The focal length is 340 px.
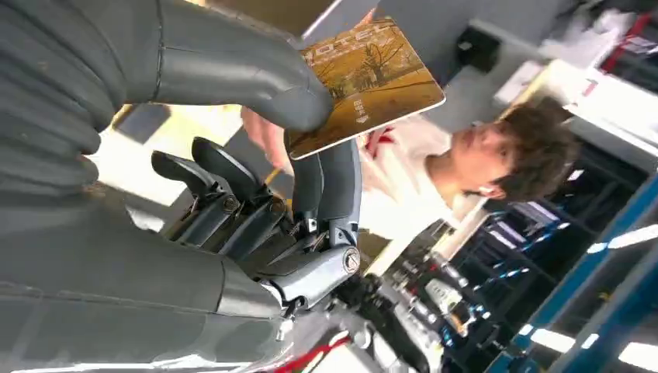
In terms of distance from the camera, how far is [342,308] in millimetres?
1765

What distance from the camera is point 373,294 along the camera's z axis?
1946mm

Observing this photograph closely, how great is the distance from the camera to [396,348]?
1.658 metres

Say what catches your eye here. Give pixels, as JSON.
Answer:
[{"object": "card", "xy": [365, 81]}]
